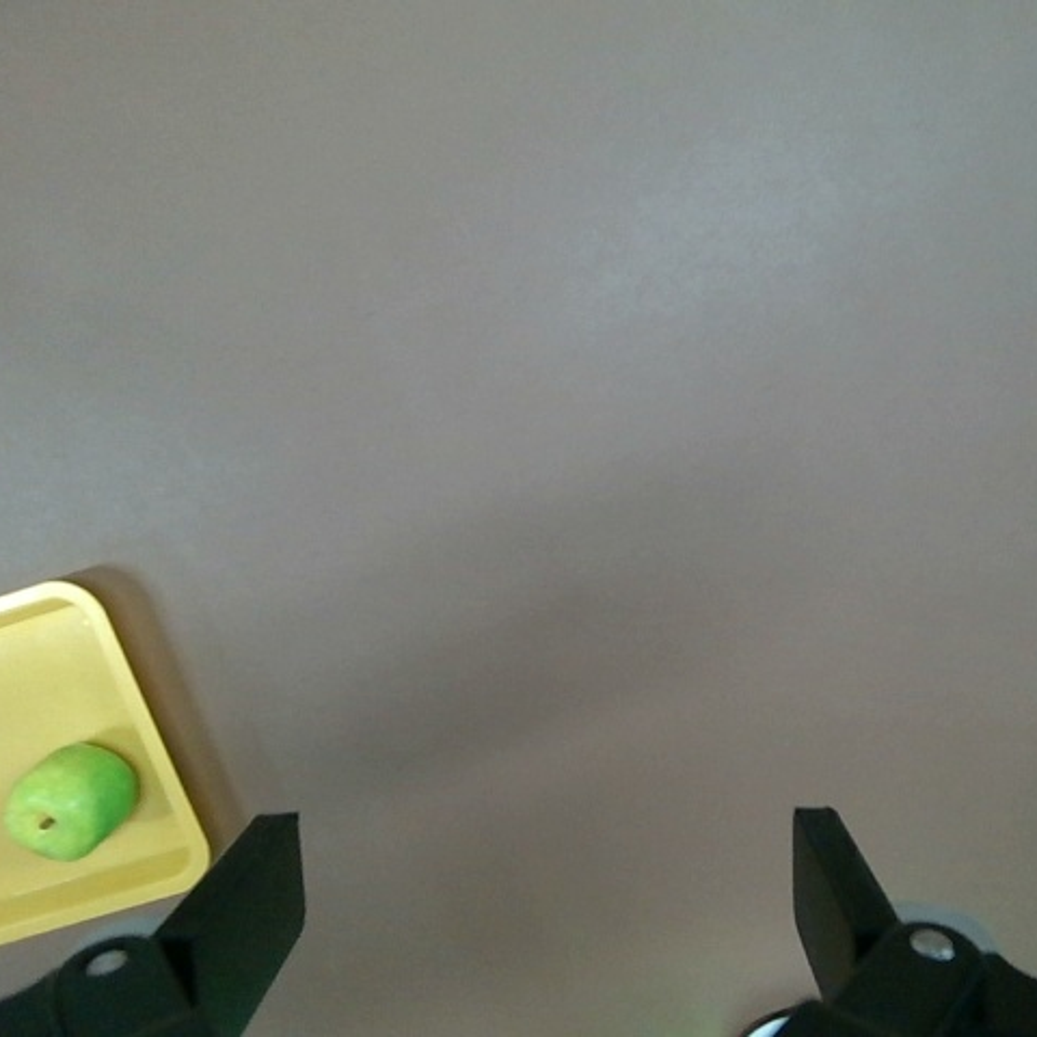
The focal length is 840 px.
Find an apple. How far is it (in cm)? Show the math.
Pixel: (68, 804)
Edge pixels: (37, 767), (107, 838)
Apparent size = sqrt((107 - 37)^2 + (838 - 767)^2) = 100 px
Physical size ≈ 7.2 cm
Distance from the camera = focal length * physical size / apparent size = 840 * 7.2 / 100 = 60.5 cm
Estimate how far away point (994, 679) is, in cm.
63.1
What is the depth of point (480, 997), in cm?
70.1
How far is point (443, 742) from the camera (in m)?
0.655
